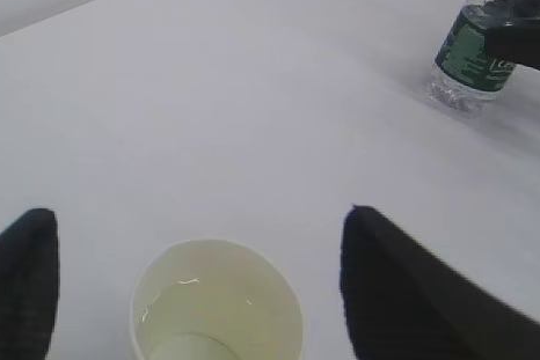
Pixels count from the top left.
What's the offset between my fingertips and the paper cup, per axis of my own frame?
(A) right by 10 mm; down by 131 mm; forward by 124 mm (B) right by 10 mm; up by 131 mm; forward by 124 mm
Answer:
A
